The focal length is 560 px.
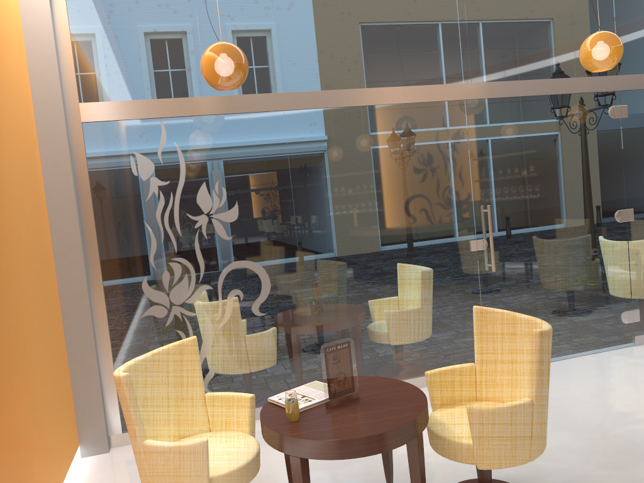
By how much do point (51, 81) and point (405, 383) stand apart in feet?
10.6

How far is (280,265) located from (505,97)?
8.32 feet

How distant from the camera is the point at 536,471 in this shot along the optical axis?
3349 mm

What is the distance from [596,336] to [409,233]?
86.9 inches

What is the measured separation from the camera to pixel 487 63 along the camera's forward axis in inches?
196

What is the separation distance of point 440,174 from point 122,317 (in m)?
2.90

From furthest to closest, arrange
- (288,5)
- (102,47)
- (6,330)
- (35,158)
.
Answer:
(288,5)
(102,47)
(35,158)
(6,330)

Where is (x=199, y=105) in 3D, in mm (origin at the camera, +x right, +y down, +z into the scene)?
(-961, -1060, 4361)

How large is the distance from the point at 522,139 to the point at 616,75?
1193mm

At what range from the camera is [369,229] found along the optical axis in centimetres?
477

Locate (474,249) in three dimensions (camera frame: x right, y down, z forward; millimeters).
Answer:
(1374, 77, 5026)

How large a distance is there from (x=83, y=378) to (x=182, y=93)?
2293mm

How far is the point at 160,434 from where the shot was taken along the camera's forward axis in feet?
10.2

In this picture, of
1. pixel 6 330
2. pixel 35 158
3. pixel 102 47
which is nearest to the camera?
pixel 6 330

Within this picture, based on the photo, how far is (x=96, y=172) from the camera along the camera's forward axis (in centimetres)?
421

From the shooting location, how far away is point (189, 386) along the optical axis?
129 inches

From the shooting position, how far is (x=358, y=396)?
2.97 m

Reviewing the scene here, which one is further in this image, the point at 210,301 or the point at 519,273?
the point at 519,273

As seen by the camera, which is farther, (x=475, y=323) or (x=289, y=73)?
(x=289, y=73)

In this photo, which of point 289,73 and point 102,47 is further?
point 289,73

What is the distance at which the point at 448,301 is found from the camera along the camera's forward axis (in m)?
4.99

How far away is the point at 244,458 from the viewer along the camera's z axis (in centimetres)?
288

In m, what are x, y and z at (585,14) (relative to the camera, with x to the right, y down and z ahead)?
(2.46, -2.12, 5.20)
